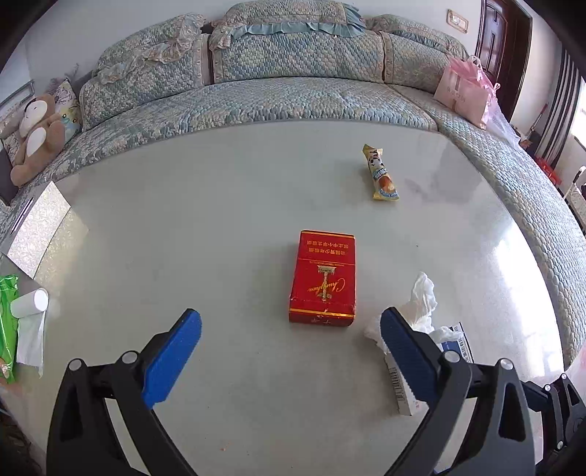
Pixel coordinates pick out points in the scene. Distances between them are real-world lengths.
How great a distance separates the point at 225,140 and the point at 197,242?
245 mm

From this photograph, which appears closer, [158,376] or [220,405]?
[158,376]

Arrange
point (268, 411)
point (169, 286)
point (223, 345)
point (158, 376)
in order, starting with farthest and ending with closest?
point (169, 286) > point (223, 345) > point (268, 411) > point (158, 376)

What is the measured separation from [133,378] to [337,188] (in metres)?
0.301

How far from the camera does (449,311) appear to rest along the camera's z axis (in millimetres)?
193

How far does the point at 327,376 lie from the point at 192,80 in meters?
1.309

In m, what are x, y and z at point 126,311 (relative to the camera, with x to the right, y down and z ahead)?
(-0.186, 0.073, 0.196)

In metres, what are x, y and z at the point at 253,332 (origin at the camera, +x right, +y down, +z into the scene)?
(-0.034, 0.078, 0.190)

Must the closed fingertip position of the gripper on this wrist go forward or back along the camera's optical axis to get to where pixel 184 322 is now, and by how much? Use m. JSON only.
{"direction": "back", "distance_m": 0.038}

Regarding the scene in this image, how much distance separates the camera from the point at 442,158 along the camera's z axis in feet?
1.202

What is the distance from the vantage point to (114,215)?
0.924ft

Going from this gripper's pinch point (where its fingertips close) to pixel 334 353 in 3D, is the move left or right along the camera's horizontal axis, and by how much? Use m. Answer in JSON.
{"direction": "right", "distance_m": 0.039}

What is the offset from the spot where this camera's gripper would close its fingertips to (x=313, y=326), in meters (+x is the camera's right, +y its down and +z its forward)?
(0.021, 0.038, 0.063)

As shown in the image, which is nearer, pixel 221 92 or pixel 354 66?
pixel 221 92

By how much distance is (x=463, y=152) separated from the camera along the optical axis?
0.563 metres

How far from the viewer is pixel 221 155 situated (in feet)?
1.167

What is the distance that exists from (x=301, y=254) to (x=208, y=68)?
1.215 meters

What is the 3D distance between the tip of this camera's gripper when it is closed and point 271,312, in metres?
0.078

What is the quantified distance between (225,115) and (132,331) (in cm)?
68.1

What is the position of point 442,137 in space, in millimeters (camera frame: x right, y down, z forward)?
(390, -280, 430)

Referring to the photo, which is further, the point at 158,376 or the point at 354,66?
the point at 354,66

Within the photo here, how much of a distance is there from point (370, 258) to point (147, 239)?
276 mm

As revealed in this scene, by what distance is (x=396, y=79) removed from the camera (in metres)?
0.920

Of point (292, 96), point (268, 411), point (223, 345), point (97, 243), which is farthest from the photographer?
point (292, 96)

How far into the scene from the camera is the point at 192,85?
2.854 ft

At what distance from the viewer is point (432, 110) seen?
0.727 m

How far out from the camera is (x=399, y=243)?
0.245m
